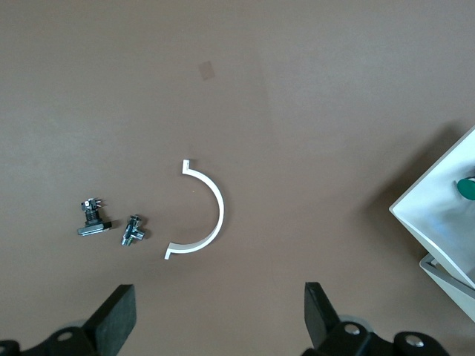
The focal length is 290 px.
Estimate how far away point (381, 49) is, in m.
0.525
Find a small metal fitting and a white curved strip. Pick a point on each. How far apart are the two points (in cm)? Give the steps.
Small metal fitting: pixel (132, 233), depth ≈ 54.8 cm
White curved strip: pixel (174, 248), depth ≈ 55.5 cm
Gap across the image ≈ 8.4 cm
Depth gap = 55.5 − 54.8 = 0.7 cm
Total distance = √(gap across the image² + depth gap²) = √(8.4² + 0.7²) = 8.4 cm
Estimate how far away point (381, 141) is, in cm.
54.8
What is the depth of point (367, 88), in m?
0.534
